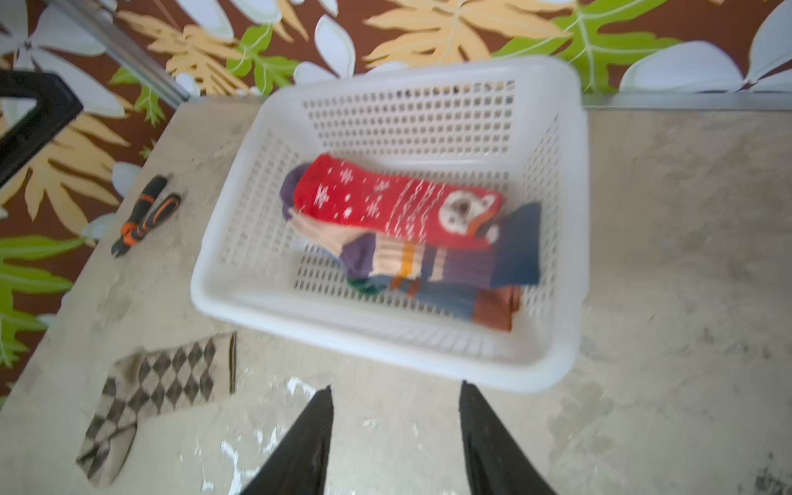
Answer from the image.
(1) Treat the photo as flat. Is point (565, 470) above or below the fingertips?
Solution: below
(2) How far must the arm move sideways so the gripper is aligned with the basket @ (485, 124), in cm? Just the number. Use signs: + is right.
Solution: 10.1
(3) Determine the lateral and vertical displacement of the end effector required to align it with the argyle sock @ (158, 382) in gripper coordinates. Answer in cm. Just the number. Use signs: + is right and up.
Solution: (-32.6, -23.8)
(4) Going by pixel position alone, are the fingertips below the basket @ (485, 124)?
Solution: yes
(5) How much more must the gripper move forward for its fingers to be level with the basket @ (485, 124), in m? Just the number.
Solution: 0.278
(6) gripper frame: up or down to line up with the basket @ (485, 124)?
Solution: up
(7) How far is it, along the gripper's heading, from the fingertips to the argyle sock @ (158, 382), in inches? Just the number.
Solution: 7.8
